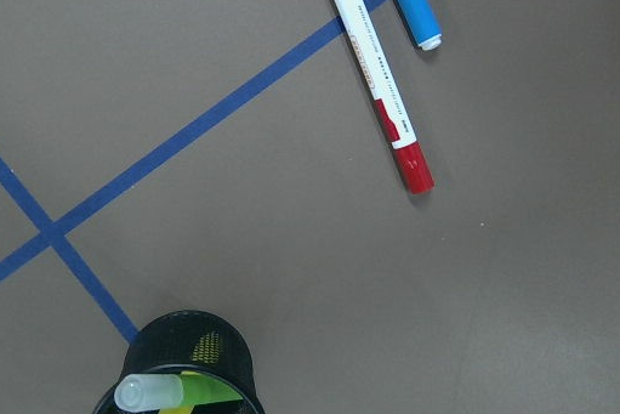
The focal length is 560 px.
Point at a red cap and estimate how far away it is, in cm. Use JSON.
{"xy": [411, 163], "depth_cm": 34.4}
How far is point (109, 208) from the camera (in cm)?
34.5
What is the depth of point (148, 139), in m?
0.342
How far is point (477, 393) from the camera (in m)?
0.375
